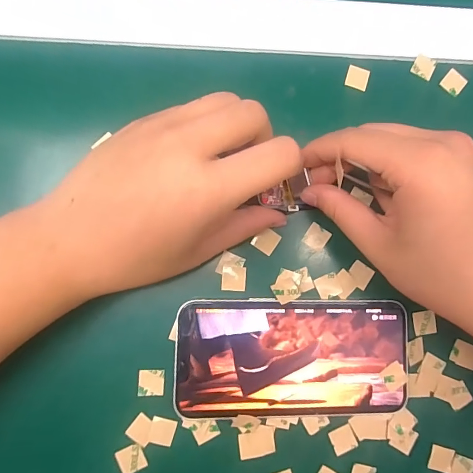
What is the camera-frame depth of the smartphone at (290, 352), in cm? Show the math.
Edge pixels: (175, 359), (405, 359)
Real size across the view ~ 14.5 cm
Size in the image = 405 - 175 = 230 px
Focal length ~ 380 px
Depth = focal length * real size / size in the image = 380 * 14.5 / 230 = 24.0 cm
